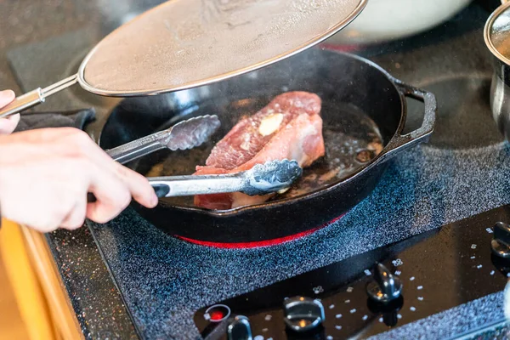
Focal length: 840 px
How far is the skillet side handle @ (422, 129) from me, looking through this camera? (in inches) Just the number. 30.4
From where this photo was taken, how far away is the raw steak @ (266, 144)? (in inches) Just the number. 34.6
